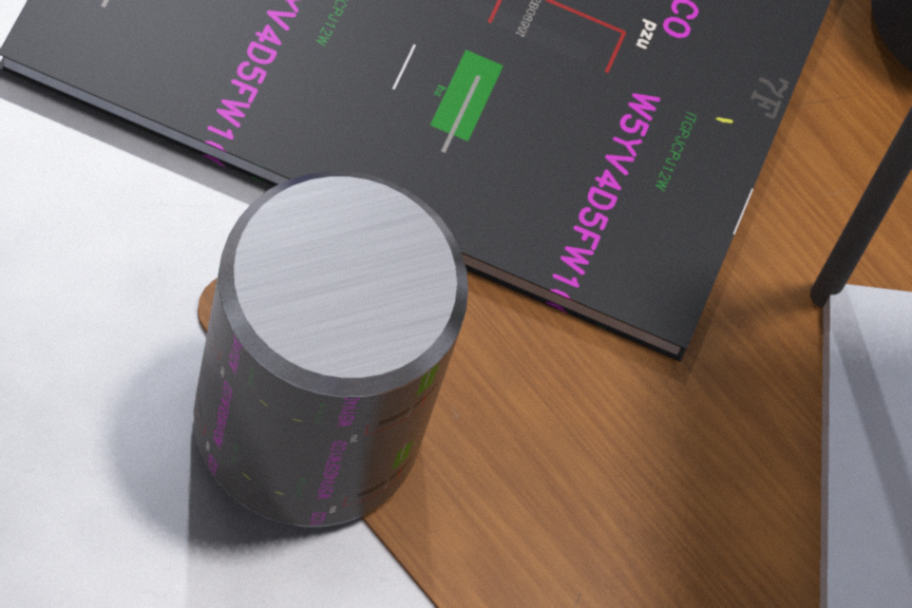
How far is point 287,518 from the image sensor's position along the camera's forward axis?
1042mm

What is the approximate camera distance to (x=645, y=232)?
110.4cm

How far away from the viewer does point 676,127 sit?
1124 millimetres

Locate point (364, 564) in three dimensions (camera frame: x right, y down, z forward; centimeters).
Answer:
(-2.9, 8.3, 105.2)

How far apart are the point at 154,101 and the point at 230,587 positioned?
0.170m

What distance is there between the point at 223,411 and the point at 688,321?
6.79 inches

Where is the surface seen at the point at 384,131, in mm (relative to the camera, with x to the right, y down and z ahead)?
(-24, -58, 1106)

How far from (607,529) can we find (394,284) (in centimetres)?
14.1

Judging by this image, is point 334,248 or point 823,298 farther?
point 823,298

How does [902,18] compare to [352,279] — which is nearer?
[352,279]

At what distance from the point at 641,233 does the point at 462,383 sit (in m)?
0.081

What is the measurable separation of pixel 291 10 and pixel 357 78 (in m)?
0.034

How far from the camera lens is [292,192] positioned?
3.211 ft

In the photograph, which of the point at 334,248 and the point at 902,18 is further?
the point at 902,18

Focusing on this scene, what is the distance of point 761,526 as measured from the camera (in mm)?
1075

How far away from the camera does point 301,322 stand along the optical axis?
0.961m

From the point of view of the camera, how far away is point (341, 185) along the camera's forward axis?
98.2cm

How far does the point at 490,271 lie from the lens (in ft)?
3.600

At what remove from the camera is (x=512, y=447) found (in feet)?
3.525

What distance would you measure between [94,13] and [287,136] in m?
0.078

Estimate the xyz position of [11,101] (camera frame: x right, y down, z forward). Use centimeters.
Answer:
(-14.9, -6.8, 110.6)
